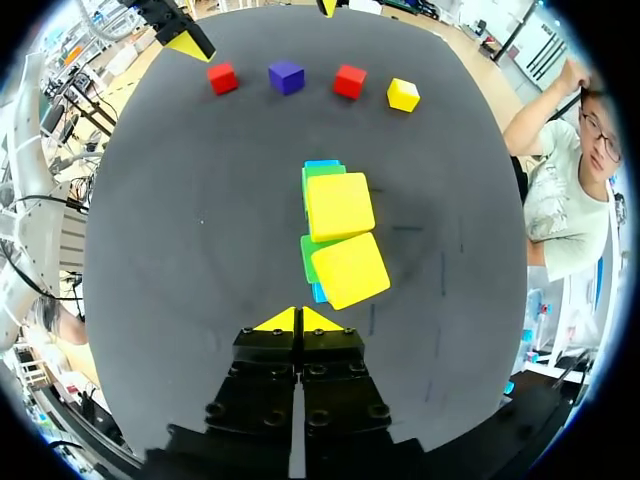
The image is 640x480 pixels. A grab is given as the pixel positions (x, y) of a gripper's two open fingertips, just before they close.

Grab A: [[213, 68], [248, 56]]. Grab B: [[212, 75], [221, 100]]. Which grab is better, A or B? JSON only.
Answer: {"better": "B", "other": "misses"}

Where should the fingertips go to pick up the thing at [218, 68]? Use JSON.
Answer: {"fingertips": [[205, 91], [243, 75]]}

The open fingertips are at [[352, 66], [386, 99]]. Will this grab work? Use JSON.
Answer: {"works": false, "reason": "slips"}

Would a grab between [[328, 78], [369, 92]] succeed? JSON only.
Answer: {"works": true}

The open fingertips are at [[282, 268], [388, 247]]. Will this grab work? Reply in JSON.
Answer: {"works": true}

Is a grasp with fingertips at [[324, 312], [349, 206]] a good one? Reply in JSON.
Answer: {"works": false, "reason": "finger_hits_object"}

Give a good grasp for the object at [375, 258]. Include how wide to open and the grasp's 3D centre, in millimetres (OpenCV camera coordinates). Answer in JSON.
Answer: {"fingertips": [[288, 253], [377, 234]], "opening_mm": 57, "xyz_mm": [17, 6, 128]}

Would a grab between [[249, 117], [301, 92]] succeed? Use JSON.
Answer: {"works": false, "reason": "slips"}

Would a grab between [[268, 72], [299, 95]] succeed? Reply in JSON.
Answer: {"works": true}

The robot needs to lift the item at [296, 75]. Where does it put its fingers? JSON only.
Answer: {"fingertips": [[259, 89], [309, 72]]}

